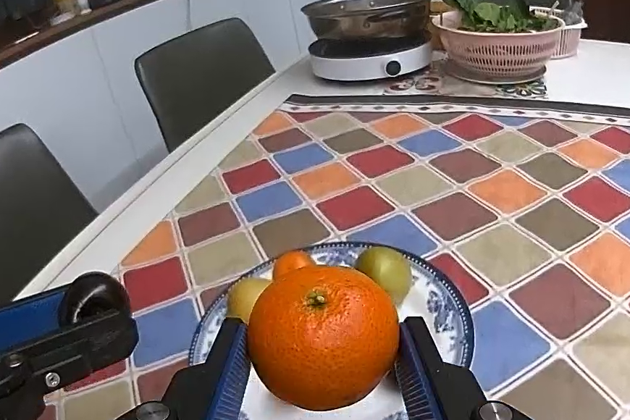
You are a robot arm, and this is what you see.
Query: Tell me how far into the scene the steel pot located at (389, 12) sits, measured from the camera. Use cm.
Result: About 69.4 cm
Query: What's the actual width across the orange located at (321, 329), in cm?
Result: About 3.9 cm
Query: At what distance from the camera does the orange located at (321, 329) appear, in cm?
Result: About 10.4 cm
